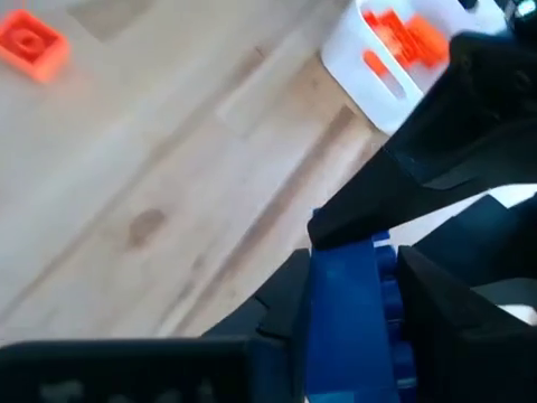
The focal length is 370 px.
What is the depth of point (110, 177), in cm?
26.9
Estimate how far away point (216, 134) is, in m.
0.315
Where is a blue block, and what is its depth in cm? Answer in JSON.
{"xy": [359, 356], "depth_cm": 8.2}
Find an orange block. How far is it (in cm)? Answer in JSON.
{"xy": [21, 39], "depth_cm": 24.0}
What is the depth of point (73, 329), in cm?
24.3
